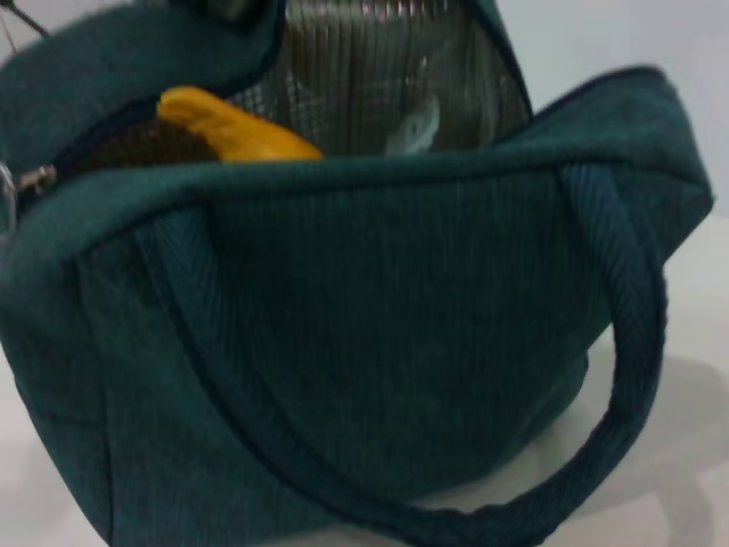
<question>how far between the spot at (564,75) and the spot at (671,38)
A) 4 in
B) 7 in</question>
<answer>A)</answer>
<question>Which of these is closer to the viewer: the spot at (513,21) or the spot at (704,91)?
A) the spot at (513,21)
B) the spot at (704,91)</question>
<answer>B)</answer>
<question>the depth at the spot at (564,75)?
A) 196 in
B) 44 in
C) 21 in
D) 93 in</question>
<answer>C)</answer>
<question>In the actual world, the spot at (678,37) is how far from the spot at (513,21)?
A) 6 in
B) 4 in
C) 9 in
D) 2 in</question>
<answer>A)</answer>
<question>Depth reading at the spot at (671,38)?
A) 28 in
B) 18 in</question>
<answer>B)</answer>
